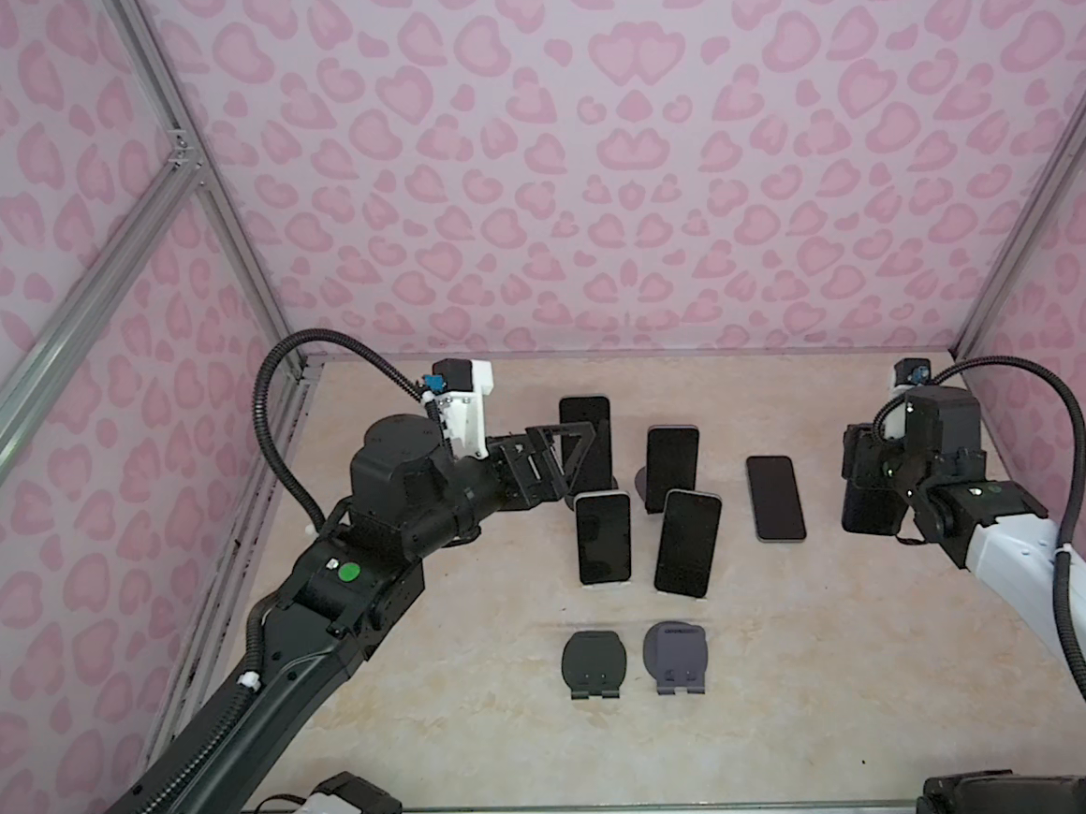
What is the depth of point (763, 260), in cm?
112.5
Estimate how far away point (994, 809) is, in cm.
60.4
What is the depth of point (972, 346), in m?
1.233
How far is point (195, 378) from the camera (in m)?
0.988
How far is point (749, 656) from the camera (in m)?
0.895
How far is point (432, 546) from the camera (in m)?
0.576
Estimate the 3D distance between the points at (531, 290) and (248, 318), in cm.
45.7
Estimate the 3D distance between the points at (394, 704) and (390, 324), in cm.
62.7
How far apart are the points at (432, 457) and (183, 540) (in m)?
0.626
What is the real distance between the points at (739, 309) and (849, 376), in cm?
22.4
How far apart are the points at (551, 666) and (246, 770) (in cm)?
48.7
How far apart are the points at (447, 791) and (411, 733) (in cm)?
7.8
